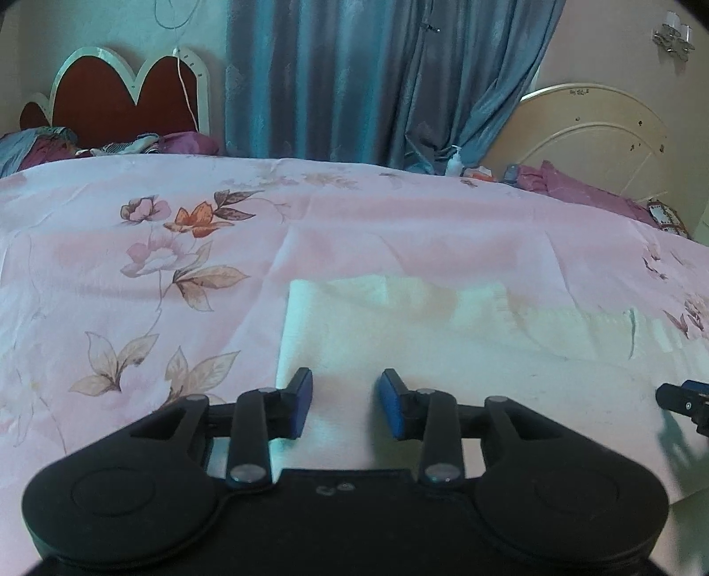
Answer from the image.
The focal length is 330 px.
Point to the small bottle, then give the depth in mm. <454, 162>, 1203 mm
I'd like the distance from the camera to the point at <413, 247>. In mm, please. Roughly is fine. 244
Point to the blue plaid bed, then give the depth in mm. not found
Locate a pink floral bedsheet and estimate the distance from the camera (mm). <133, 266>, 199 mm
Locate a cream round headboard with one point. <590, 138>
